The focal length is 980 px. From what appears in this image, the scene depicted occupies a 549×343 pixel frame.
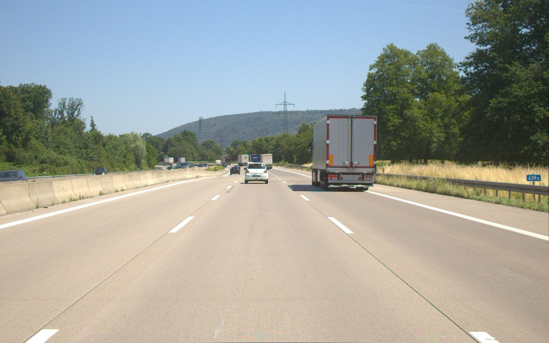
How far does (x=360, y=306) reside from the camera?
1025 centimetres

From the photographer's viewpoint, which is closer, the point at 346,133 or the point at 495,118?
the point at 346,133

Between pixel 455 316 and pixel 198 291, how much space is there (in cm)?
326

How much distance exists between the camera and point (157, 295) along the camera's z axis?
36.3 ft

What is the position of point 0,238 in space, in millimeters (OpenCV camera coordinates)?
(-5262, 1357, 18929)

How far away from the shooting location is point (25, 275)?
1290 cm

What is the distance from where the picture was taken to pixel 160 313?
9688 millimetres

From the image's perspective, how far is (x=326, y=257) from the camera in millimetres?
15561

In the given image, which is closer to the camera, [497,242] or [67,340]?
[67,340]

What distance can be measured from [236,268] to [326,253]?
266cm

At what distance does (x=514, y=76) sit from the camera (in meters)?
62.8

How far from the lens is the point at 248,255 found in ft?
51.8

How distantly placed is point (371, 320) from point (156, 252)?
7.30 metres

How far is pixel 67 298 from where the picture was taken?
10712mm

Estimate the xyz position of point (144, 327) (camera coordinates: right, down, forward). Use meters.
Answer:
(-1.17, 1.45, 8.95)

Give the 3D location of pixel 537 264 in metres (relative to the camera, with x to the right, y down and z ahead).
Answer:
(3.96, 1.43, 14.67)

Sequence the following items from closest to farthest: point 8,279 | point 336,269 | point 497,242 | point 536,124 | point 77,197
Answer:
point 8,279
point 336,269
point 497,242
point 77,197
point 536,124

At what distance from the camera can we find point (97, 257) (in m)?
15.3

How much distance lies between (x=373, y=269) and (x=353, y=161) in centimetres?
3608

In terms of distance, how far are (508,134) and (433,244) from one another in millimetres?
46111

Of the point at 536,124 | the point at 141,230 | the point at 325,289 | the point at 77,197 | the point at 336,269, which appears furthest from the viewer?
the point at 536,124

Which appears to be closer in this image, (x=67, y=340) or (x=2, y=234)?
(x=67, y=340)

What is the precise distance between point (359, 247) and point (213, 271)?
4.46 metres
